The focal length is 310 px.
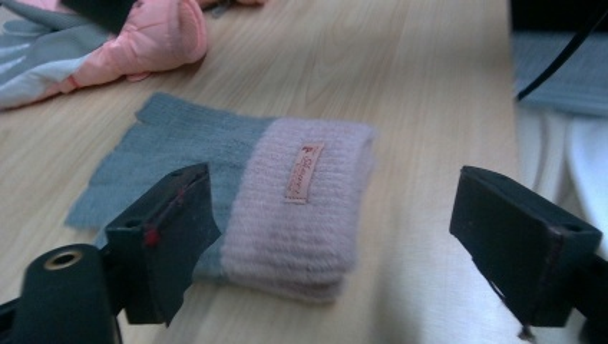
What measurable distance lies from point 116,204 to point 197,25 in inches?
6.55

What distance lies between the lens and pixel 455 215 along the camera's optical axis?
0.097m

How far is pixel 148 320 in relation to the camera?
0.069 meters

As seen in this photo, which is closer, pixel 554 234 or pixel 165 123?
pixel 554 234

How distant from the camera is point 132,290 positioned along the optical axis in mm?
67

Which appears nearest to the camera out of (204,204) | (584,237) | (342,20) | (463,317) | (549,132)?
(584,237)

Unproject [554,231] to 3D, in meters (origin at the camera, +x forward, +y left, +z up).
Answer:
(0.064, -0.052, -0.012)

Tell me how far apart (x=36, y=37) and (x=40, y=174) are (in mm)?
149

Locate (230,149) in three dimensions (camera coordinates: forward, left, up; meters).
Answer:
(0.179, 0.042, 0.013)

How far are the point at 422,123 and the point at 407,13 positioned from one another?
0.137m

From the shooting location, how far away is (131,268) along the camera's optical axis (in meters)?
0.065

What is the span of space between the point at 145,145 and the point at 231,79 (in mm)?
86

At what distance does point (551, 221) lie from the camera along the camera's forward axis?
67 millimetres

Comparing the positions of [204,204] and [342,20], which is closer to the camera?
[204,204]

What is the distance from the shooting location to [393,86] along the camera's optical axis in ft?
0.700

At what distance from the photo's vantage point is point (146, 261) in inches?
2.55

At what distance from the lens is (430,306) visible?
0.416ft
